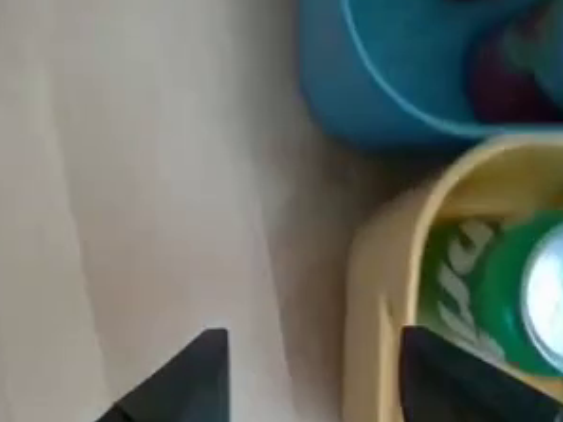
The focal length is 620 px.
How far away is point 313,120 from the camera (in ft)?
1.07

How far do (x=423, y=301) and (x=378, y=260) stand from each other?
0.03 m

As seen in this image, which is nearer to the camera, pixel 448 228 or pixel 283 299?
pixel 448 228

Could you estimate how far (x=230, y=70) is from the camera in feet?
1.04

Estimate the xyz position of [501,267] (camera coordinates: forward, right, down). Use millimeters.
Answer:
(226, 80, 21)

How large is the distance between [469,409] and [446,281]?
0.588ft

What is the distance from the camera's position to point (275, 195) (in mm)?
322

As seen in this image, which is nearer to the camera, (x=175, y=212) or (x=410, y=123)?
(x=410, y=123)

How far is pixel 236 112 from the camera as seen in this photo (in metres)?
0.32

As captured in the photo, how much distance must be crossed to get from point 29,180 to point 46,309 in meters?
0.06

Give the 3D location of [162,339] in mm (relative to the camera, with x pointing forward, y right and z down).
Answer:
(306, -60, 65)

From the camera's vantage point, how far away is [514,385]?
82 mm

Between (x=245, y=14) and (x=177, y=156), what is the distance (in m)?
0.08

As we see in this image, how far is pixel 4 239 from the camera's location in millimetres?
289

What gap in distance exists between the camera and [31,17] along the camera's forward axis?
297 mm

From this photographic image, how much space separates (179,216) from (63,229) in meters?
0.06

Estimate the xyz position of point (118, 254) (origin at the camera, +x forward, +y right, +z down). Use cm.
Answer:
(30.2, -8.1, 2.2)

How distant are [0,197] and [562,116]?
0.26 meters

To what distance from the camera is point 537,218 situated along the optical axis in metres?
0.23

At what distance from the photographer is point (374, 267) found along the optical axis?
0.857 ft

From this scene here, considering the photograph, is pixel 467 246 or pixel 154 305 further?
pixel 154 305

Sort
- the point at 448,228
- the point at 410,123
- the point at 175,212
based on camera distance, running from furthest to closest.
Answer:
the point at 175,212, the point at 448,228, the point at 410,123

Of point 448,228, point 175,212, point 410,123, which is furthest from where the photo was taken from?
point 175,212
